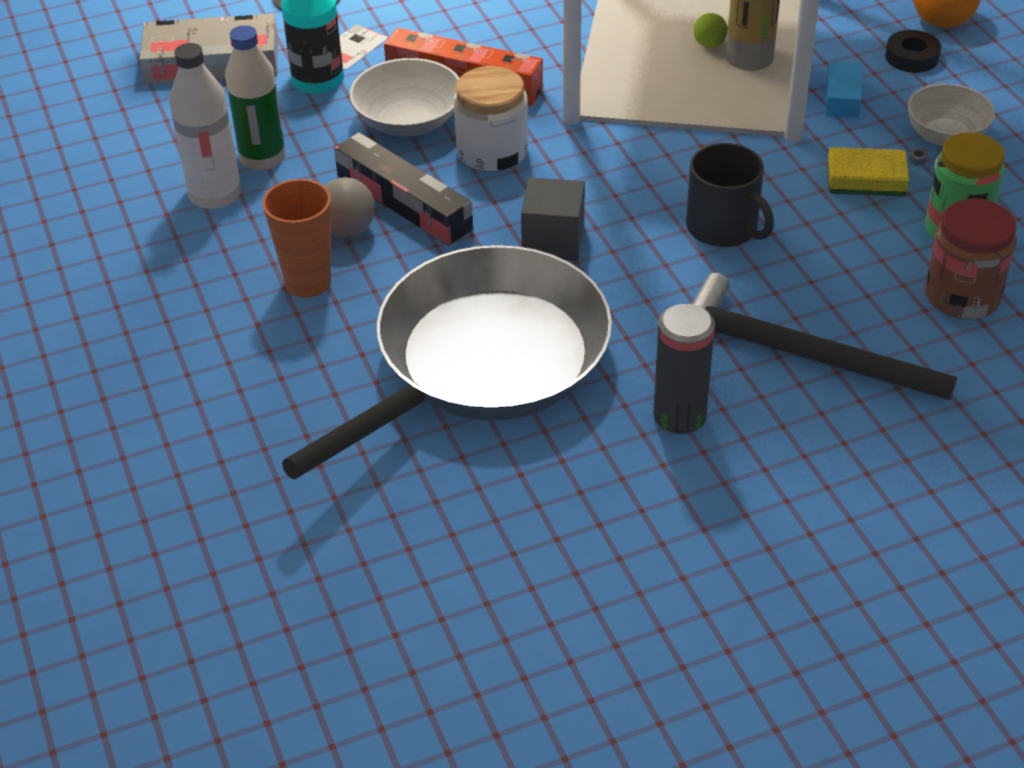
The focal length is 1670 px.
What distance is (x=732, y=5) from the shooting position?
6.661 feet

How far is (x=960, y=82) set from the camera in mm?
2060

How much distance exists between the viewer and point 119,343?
1763 mm

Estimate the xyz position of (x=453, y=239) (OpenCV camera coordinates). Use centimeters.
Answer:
(-6.5, -16.1, 186.2)

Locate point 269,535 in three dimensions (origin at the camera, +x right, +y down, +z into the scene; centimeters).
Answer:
(-22.9, 14.3, 157.4)

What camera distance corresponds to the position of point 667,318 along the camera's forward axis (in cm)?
157.7

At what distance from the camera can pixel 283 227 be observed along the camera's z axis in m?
1.727

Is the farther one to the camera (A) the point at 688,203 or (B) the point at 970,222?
(A) the point at 688,203

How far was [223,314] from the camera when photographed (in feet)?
5.876

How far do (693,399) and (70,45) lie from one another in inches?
40.36

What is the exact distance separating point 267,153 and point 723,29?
1.941 ft

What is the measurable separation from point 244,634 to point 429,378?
0.352 metres

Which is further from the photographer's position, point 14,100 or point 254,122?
point 14,100

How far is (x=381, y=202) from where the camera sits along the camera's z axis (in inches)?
75.38

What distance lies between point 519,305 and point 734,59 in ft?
1.661

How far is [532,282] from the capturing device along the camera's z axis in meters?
1.793

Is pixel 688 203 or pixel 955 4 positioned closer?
pixel 688 203
